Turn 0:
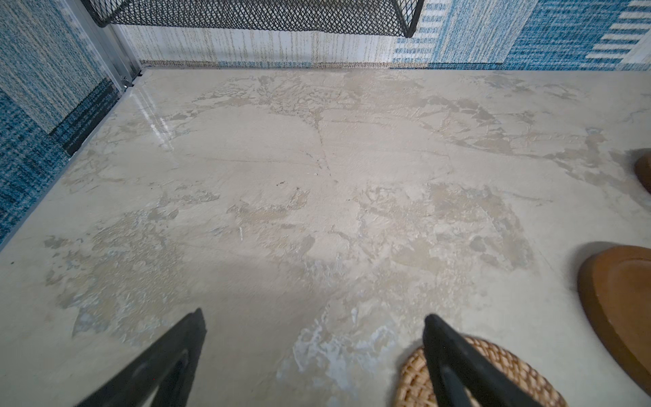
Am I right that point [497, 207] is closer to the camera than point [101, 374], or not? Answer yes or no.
No
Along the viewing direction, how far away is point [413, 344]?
Around 14.5 centimeters
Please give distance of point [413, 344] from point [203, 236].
Around 16.9 centimeters
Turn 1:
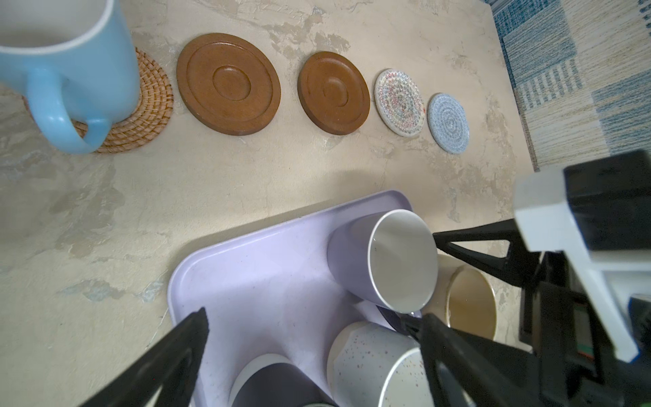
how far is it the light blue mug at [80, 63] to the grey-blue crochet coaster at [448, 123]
Around 47.0 centimeters
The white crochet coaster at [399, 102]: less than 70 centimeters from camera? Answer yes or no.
Yes
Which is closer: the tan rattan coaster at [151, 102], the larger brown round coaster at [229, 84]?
The tan rattan coaster
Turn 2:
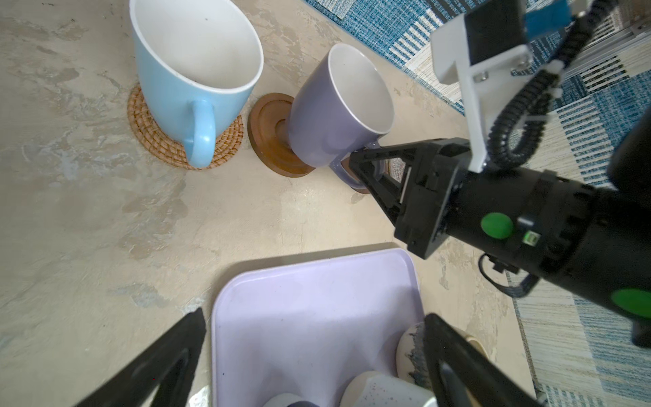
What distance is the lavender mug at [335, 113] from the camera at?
Around 19.0 centimeters
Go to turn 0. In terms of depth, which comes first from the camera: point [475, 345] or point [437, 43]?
Point [475, 345]
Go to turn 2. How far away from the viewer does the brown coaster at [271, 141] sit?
Around 28.2 centimeters
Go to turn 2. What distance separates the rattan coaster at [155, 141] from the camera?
Around 21.5 centimeters
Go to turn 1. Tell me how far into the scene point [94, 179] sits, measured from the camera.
Around 19.8 centimeters
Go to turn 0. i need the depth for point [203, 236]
Around 18.7 centimeters
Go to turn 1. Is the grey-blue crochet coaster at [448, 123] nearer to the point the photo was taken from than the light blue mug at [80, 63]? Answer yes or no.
No
